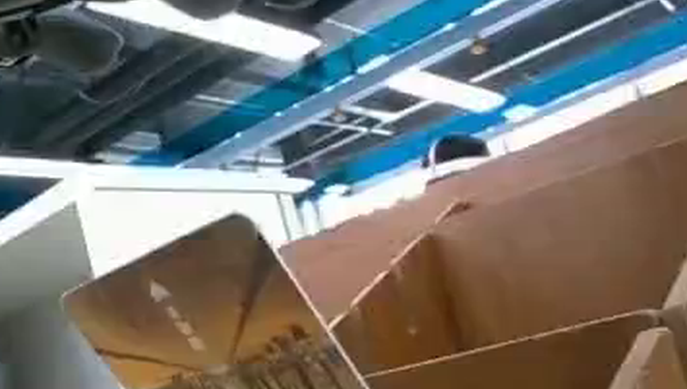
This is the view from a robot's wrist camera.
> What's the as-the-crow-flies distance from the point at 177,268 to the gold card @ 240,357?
0.018 meters
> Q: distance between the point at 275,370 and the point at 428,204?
0.152 meters
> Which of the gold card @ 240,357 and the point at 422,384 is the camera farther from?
the point at 422,384
